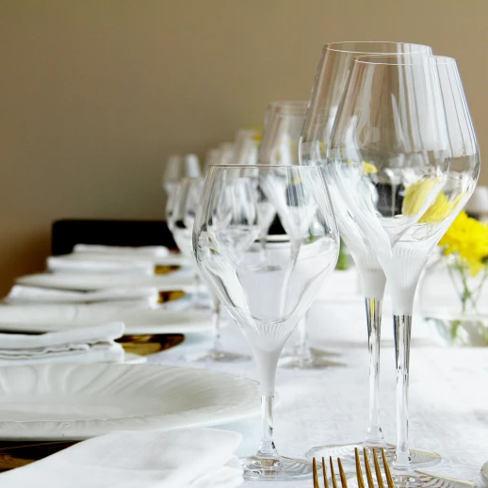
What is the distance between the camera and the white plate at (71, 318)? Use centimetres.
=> 135.4
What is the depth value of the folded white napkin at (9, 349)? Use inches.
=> 43.7
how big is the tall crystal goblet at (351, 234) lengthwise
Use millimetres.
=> 277
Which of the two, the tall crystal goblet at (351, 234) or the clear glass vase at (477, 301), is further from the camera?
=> clear glass vase
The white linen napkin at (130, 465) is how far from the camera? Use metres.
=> 0.780
